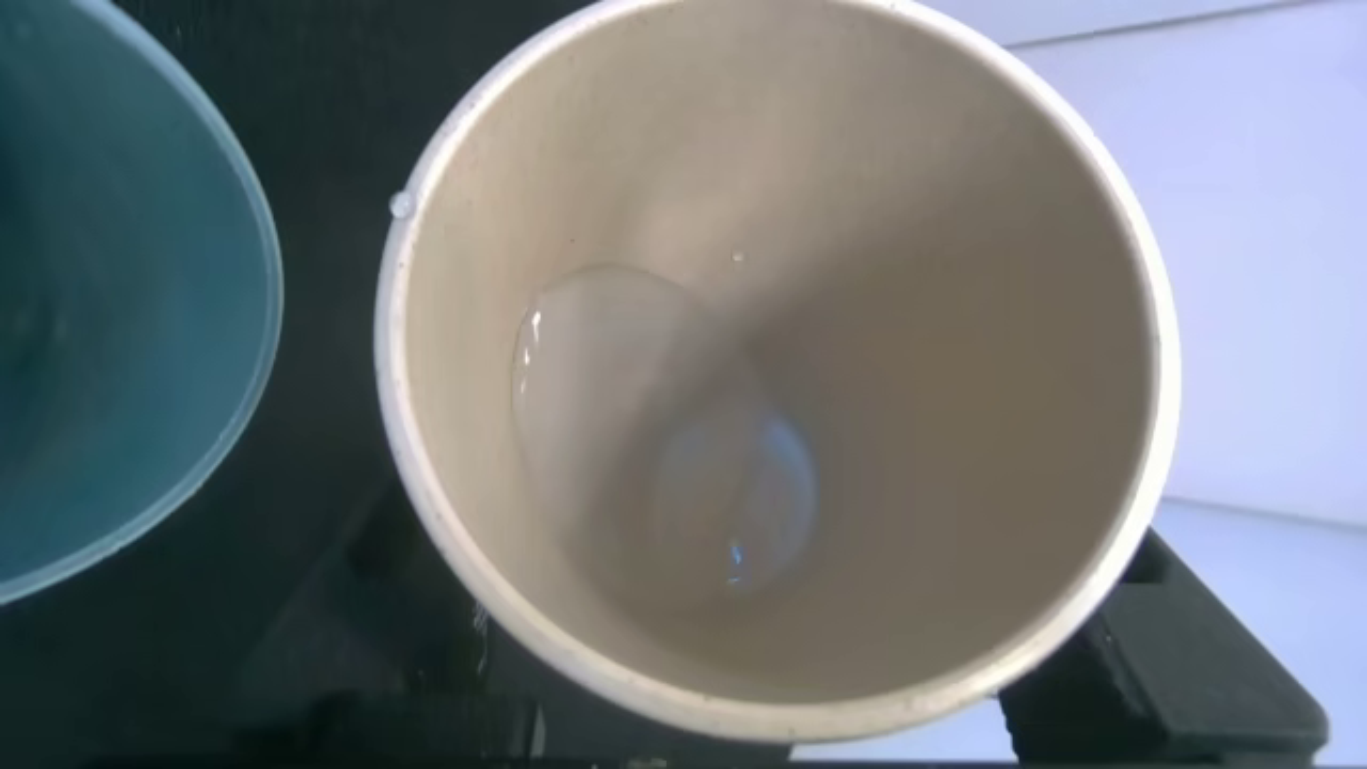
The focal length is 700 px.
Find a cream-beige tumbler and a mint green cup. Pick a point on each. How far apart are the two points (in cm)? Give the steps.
Cream-beige tumbler: pixel (780, 366), depth ~ 13.2 cm
Mint green cup: pixel (107, 300), depth ~ 12.4 cm
Offset in the image plane ~ 12.3 cm
Depth offset = 13.2 - 12.4 = 0.8 cm
Straight-line distance = sqrt(offset in the image plane**2 + depth offset**2) = sqrt(12.3**2 + 0.8**2) = 12.3 cm
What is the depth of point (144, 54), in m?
0.079
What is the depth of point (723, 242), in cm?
11.8
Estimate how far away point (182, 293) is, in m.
0.107
